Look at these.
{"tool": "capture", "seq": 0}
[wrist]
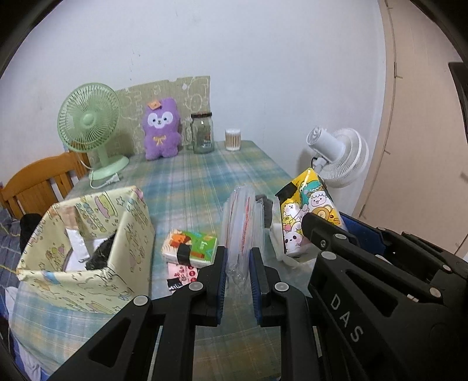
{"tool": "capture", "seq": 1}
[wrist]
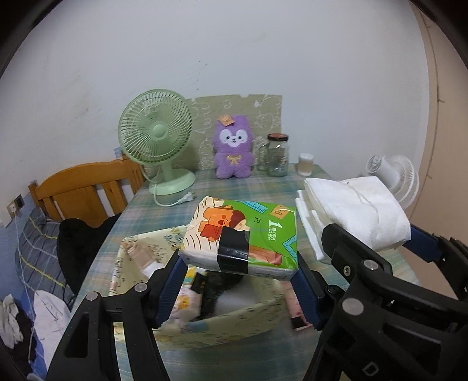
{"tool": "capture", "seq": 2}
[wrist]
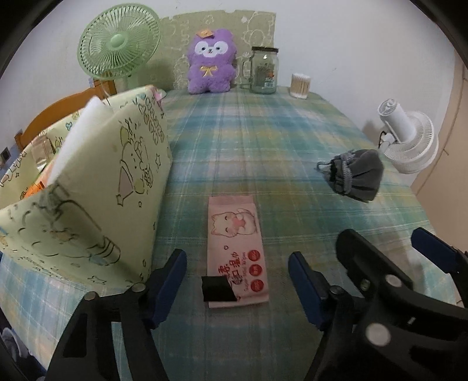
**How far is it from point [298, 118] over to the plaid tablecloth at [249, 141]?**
That's roughly 145 millimeters.

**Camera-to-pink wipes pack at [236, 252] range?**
Approximately 122 millimeters.

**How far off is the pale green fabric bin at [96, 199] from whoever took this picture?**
Close to 60 millimeters.

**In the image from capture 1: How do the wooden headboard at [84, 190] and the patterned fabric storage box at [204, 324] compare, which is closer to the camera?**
That's the patterned fabric storage box.

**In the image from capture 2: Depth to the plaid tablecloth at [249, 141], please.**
Maybe 239 millimeters.

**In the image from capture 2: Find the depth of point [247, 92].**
It's roughly 426 millimeters from the lens.

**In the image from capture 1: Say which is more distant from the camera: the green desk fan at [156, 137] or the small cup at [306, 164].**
Farther: the small cup

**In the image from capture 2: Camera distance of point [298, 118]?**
Estimated at 306 millimeters.

